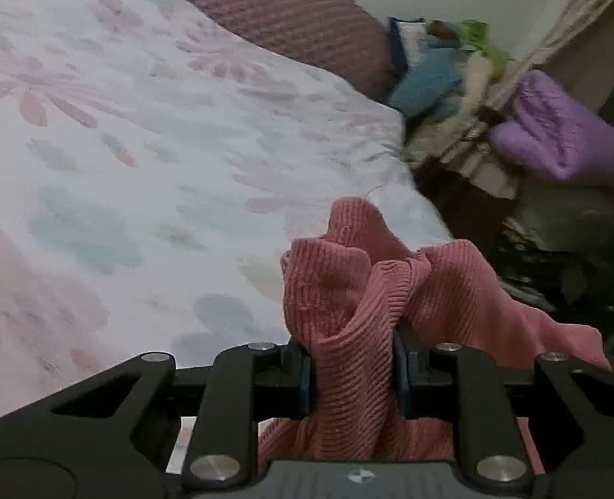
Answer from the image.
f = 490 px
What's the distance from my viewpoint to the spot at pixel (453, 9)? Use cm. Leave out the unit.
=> 214
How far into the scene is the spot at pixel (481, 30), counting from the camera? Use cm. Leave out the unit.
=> 216
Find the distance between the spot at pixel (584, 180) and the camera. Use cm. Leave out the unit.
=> 159
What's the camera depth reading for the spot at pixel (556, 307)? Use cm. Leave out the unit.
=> 204
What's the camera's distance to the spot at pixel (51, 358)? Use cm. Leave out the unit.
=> 37
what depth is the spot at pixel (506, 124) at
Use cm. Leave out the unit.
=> 179
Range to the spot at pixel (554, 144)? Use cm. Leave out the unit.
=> 161
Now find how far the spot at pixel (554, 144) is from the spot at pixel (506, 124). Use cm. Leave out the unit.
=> 25
